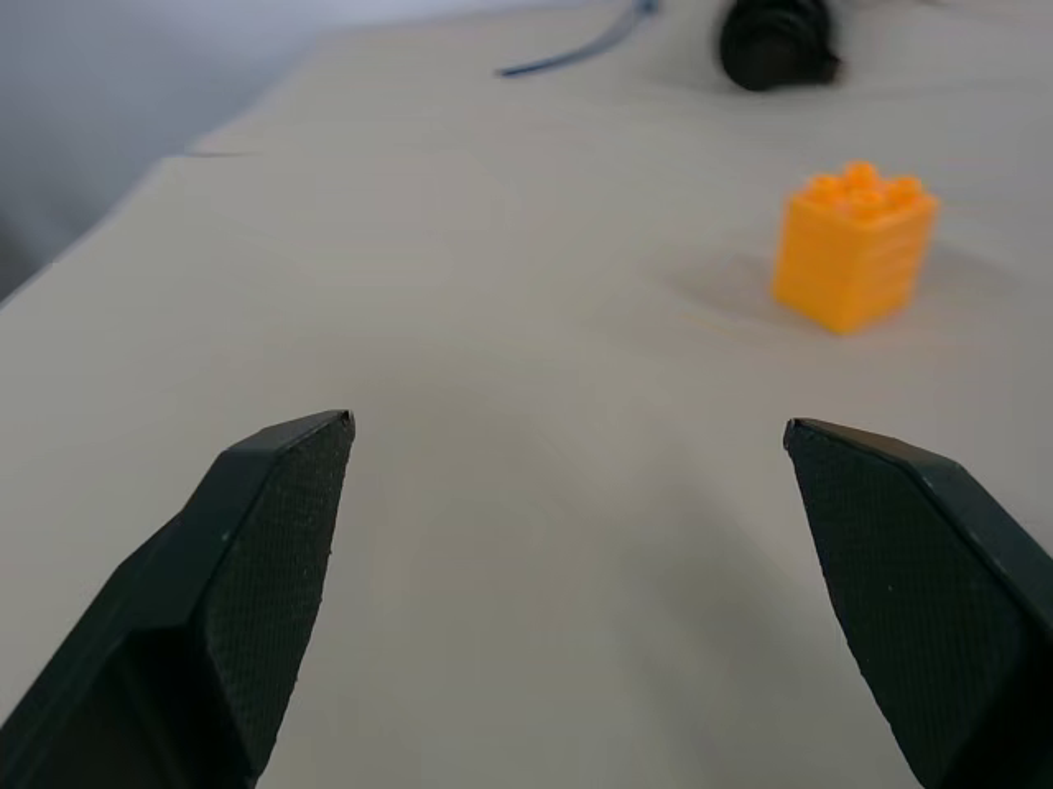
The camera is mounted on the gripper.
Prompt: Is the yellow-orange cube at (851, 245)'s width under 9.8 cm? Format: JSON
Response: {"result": true}

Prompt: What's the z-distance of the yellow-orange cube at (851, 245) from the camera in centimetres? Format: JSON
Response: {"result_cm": 18.8}

